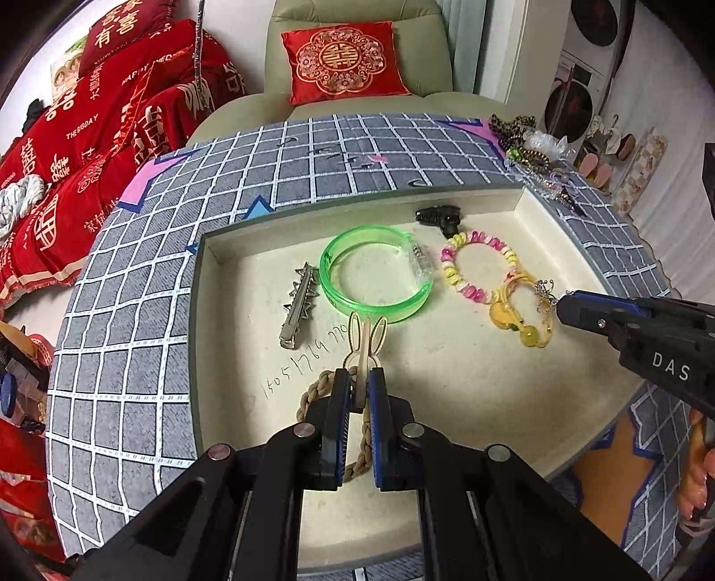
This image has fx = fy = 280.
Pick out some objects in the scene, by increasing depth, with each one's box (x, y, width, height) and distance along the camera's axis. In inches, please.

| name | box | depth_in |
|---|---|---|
| braided brown hair tie | [296, 366, 76, 117] | 5.6 |
| white rectangular tray | [190, 189, 451, 383] | 5.9 |
| silver metal hair clip | [279, 262, 39, 87] | 6.5 |
| yellow charm bracelet | [490, 271, 64, 77] | 6.6 |
| pink yellow bead bracelet | [441, 230, 79, 75] | 7.0 |
| green plastic bracelet | [319, 225, 114, 98] | 7.8 |
| black hair claw clip | [415, 205, 46, 34] | 8.4 |

